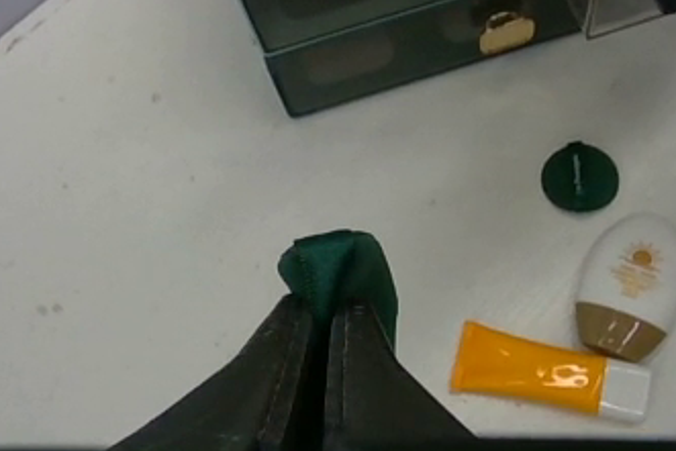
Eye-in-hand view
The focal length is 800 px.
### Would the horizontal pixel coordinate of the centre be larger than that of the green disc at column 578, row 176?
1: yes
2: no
2

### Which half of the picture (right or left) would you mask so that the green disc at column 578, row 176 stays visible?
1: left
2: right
1

